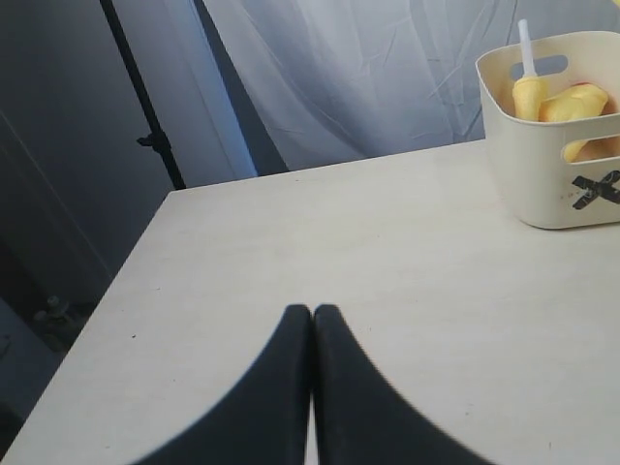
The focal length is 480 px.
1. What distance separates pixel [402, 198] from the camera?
Pixel [402, 198] sits about 67.5 cm away.
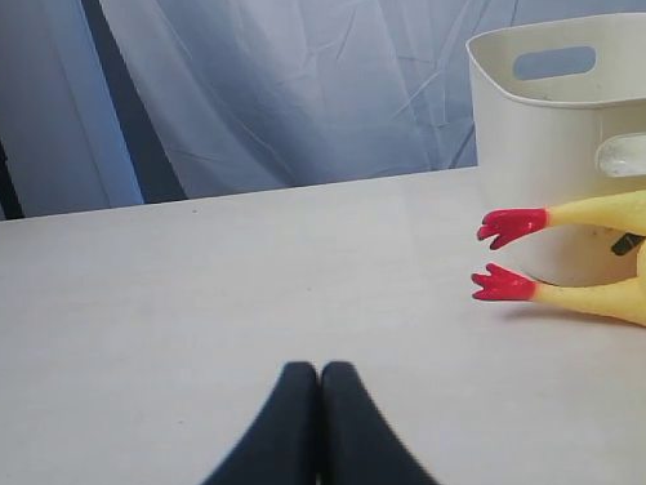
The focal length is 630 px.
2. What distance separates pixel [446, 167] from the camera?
Pixel [446, 167] sits about 85.2 cm away.
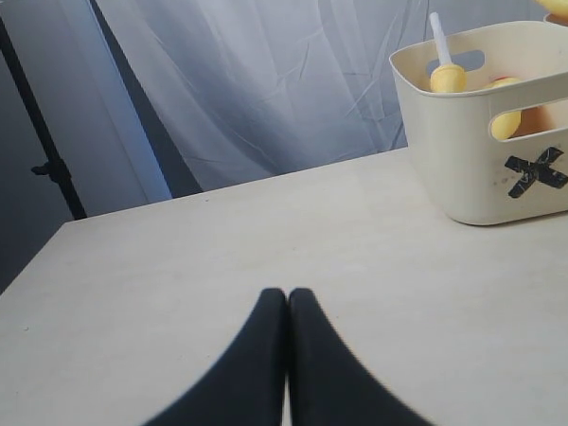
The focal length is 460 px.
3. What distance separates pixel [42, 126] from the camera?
Pixel [42, 126] sits about 79.1 cm away.
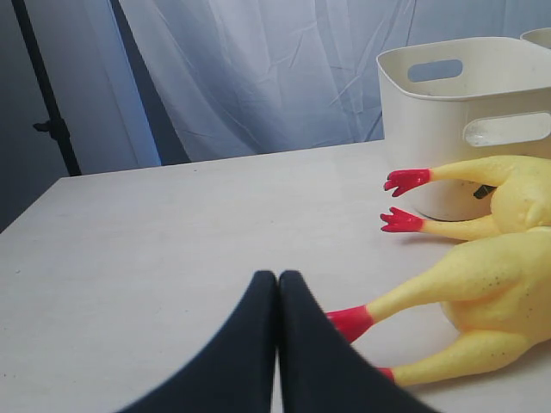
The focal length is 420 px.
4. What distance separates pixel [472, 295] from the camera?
Pixel [472, 295] sits about 27.8 cm away.
